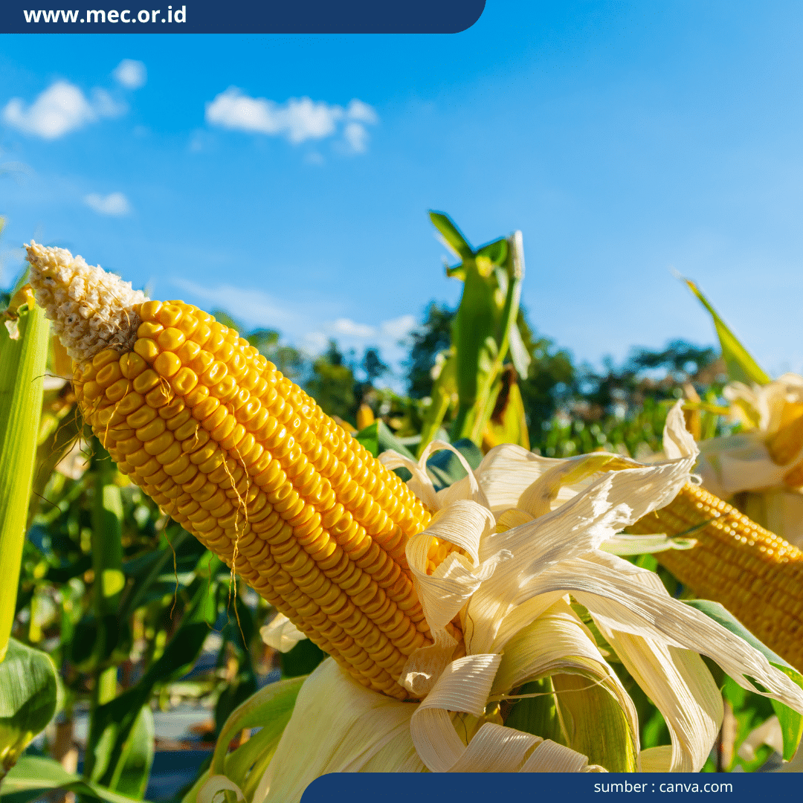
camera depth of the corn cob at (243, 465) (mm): 247
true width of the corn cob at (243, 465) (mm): 52
